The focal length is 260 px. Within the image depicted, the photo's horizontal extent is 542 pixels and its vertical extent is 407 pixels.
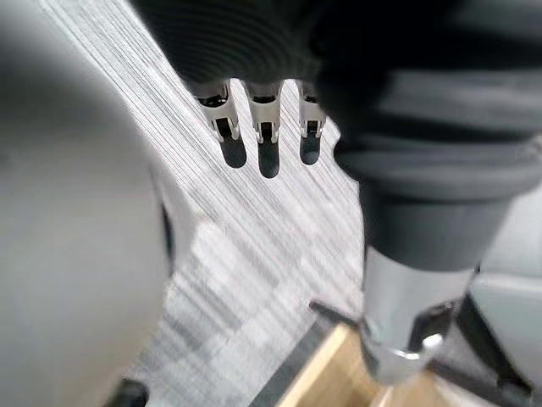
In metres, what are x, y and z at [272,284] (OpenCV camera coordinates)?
(-0.016, 0.184, 0.632)

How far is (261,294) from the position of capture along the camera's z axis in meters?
0.617

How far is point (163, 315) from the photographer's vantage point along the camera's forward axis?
52.0cm

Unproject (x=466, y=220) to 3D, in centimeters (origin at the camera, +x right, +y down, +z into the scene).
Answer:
(3.7, 0.2, 5.1)

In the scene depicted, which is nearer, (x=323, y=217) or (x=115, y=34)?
(x=115, y=34)

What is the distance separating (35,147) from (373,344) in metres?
0.183

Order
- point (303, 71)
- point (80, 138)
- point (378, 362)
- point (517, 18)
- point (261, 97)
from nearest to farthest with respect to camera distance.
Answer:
point (517, 18) → point (303, 71) → point (378, 362) → point (261, 97) → point (80, 138)

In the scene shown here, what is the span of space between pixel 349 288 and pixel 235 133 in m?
0.683

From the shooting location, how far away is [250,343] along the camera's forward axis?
592mm

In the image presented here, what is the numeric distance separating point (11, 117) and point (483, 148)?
0.200 metres

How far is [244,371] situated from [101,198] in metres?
0.567

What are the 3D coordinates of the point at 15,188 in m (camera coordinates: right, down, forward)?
(-0.117, -0.009, 0.112)

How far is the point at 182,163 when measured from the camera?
56.2cm

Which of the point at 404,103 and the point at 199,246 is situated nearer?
the point at 404,103

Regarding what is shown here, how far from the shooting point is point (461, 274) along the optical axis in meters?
0.061

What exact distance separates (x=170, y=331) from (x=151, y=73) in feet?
1.778

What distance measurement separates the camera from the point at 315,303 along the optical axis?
2.205 ft

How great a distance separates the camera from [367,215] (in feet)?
0.203

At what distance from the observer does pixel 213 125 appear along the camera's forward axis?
13.3 cm

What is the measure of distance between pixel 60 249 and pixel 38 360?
4.6 centimetres

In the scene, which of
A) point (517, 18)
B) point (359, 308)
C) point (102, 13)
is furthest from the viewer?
point (359, 308)

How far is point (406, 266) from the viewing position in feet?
0.204
